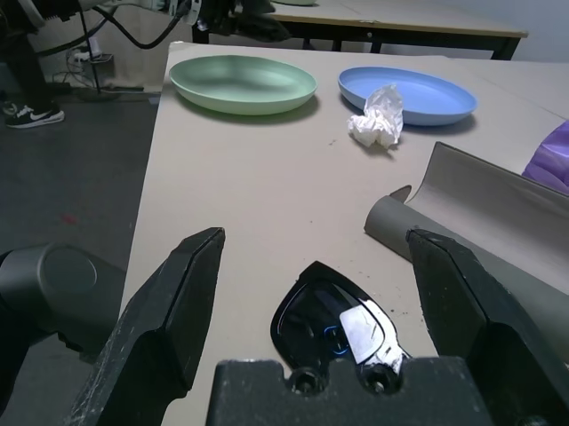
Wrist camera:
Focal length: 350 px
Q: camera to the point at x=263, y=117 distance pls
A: 405 millimetres
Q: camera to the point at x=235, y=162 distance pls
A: 319 millimetres
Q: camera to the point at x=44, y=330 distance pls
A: 324 millimetres
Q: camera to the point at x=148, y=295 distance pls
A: 84 millimetres
